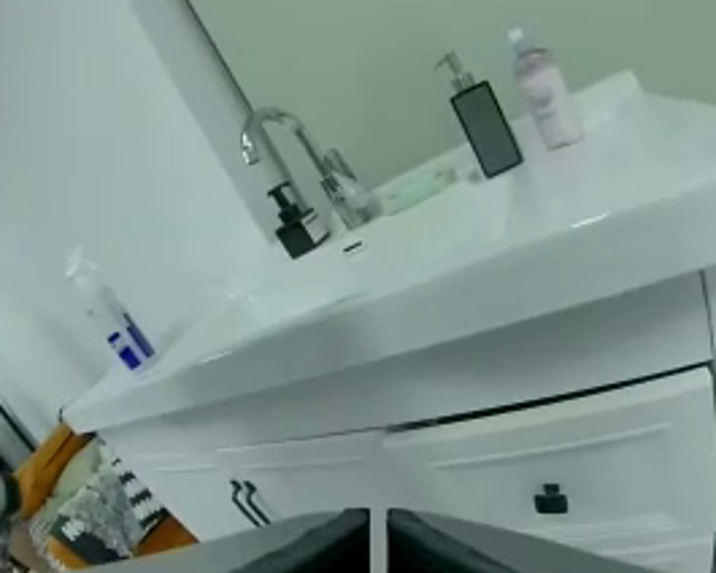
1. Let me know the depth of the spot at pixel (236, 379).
roughly 36.5 centimetres
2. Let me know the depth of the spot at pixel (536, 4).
roughly 66.5 centimetres
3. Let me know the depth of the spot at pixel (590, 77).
roughly 68.8 centimetres
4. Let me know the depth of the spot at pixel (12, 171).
roughly 122.2 centimetres
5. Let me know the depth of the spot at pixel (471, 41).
roughly 74.3 centimetres
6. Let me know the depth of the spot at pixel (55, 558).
roughly 80.8 centimetres
